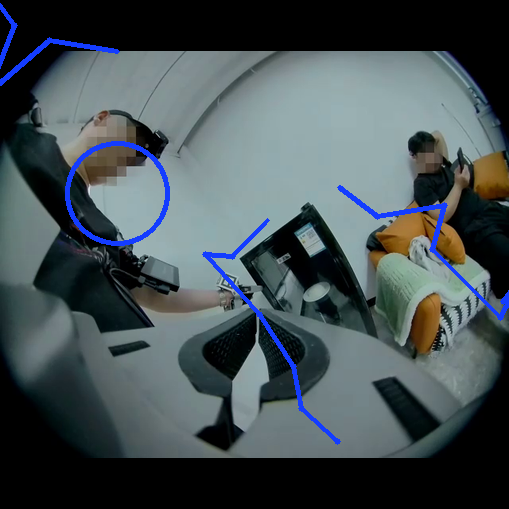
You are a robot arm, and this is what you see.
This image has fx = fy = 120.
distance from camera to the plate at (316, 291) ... 459 millimeters
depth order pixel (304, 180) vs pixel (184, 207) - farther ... pixel (184, 207)
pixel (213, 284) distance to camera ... 759 millimeters
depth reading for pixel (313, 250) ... 414 millimeters
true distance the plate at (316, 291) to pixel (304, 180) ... 796 millimeters
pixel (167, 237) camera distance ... 689 millimeters
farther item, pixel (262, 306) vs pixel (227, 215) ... pixel (227, 215)
